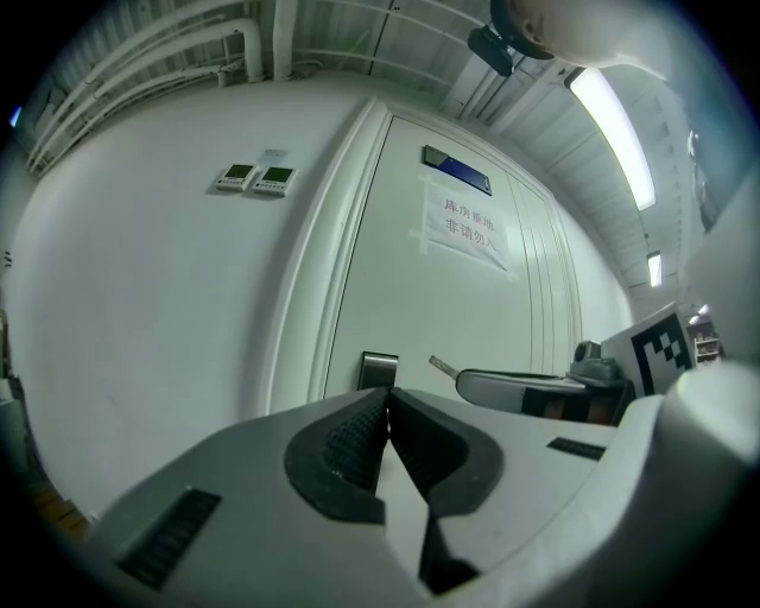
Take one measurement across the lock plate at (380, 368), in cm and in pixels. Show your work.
Real size ≈ 6.9 cm
Edges: (359, 369), (396, 375)
Size in the image = √((396 - 359)² + (375 - 369)²) = 37 px
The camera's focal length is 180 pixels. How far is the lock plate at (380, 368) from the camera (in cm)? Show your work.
Depth = focal length · real size / size in the image = 180 · 6.9 / 37 = 33.6 cm
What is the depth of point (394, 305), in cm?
36.3
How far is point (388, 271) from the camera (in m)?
0.376
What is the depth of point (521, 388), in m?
0.100
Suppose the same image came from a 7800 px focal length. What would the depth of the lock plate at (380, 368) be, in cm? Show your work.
Depth = focal length · real size / size in the image = 7800 · 6.9 / 37 = 1454.6 cm
